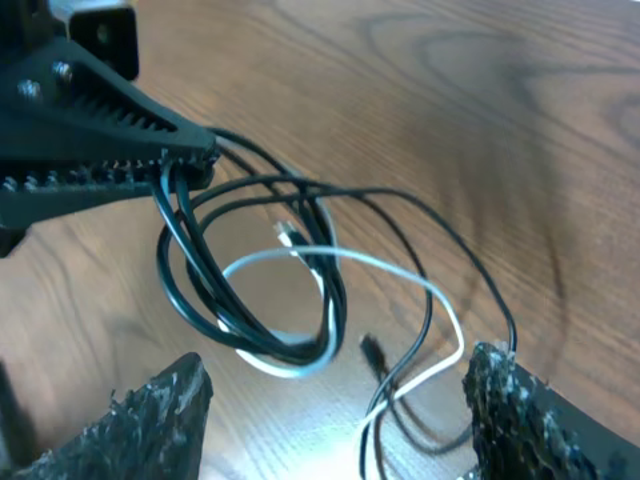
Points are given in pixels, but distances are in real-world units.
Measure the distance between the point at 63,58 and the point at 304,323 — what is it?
0.293m

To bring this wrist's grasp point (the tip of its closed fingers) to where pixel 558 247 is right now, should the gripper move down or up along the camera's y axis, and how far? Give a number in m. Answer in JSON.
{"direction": "up", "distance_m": 0.029}

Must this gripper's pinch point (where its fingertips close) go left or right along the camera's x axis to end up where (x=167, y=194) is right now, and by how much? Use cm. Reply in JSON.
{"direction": "left", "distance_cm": 5.9}

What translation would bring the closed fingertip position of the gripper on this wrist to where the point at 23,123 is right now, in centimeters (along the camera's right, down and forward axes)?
(-9.6, -7.2, 4.4)

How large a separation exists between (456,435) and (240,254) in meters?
0.274

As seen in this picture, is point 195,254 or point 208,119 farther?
point 208,119

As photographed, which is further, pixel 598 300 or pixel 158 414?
pixel 598 300

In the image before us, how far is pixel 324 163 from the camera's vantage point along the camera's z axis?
46.1 centimetres

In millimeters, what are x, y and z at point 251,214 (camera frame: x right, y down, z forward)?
(-76, -29, 483)

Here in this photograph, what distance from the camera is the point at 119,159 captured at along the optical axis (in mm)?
157

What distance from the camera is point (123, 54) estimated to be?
228mm

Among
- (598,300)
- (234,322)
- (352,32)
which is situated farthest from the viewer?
(352,32)

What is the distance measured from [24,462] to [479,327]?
20.15 inches

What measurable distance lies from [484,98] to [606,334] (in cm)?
23.0

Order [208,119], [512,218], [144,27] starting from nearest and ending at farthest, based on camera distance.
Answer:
[512,218] < [208,119] < [144,27]

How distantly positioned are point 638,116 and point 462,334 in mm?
222

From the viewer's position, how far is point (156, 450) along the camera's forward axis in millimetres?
78

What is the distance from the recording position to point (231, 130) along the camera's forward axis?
54.8 cm

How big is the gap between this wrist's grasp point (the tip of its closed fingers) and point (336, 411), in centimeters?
28.8

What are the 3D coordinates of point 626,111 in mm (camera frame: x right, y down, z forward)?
(246, -104, 341)

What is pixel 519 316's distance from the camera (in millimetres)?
324

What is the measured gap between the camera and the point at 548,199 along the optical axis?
0.344m

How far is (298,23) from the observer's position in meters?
0.567

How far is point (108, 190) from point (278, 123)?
37.4 cm

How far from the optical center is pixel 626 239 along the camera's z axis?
0.309 meters

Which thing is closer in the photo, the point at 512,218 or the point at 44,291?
the point at 512,218

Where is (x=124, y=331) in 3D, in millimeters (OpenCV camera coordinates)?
(-229, 107, 509)
